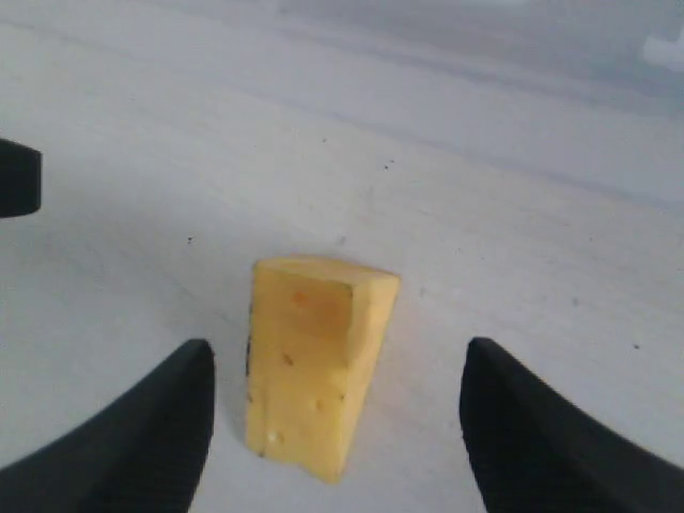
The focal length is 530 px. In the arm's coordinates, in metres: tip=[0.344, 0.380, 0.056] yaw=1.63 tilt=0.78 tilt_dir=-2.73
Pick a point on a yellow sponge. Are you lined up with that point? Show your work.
Yellow sponge: pixel (315, 363)
Spot straight below the gripper: (392, 395)
Error right in the image ≈ -0.015 m
Error up in the image ≈ 0.007 m
Image right, in the arm's axes = (cos(yaw), sin(yaw)) = (cos(1.63), sin(1.63)) = (-0.059, 0.998)
Image up, in the arm's axes = (-sin(yaw), cos(yaw)) = (-0.998, -0.059)
Move = error right * image right + error up * image up = -0.015 * (-0.059, 0.998) + 0.007 * (-0.998, -0.059) = (-0.006, -0.015) m
Target = tip + move = (0.344, 0.380) + (-0.006, -0.015) = (0.338, 0.365) m
Length of the move = sqrt((-0.006)^2 + (-0.015)^2) = 0.016 m
Lined up (within 0.02 m)? 0.016 < 0.02, so yes
